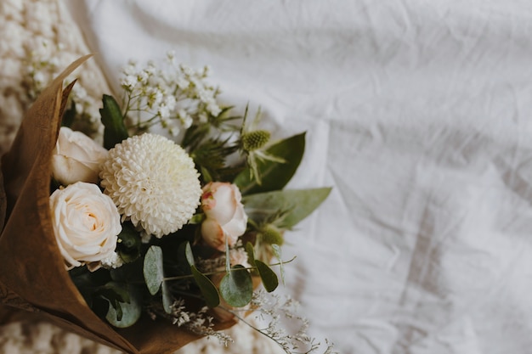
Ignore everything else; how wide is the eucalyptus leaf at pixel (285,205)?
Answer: Around 3.4 cm
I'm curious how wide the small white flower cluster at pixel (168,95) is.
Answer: Around 8.5 cm
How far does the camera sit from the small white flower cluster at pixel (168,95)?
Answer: Around 70.8 cm
